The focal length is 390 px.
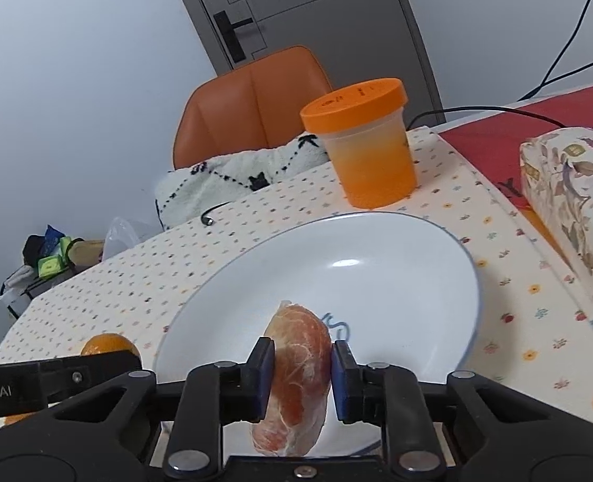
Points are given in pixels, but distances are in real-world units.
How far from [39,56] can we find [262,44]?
3.542ft

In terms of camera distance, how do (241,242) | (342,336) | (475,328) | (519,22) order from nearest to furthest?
(475,328)
(342,336)
(241,242)
(519,22)

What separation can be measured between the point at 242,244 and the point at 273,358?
1.005 feet

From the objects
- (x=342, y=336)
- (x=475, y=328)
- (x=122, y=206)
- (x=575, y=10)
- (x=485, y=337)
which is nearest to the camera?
(x=475, y=328)

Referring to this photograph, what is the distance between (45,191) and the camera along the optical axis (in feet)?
5.711

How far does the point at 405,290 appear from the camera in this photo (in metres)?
0.247

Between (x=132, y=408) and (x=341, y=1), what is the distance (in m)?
1.759

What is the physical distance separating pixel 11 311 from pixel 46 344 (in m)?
1.929

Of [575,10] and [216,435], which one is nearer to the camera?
[216,435]

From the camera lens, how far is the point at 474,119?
1.554 ft

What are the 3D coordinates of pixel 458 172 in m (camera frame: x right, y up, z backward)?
(0.159, 0.068, -0.363)

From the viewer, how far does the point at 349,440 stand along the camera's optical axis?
0.513 feet

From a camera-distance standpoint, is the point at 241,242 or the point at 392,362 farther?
the point at 241,242

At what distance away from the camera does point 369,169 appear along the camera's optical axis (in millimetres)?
361

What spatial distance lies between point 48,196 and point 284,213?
1838 mm

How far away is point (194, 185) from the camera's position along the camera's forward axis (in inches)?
35.61

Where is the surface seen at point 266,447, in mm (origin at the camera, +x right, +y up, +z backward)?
(-11, -71, -123)

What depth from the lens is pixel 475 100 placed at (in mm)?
1313

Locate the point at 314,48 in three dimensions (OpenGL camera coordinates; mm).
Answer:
(75, 828, -1552)

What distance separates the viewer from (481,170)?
0.362 m

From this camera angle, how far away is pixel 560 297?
19.4cm

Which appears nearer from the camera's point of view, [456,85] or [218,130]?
[218,130]

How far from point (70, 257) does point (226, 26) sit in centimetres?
128.7
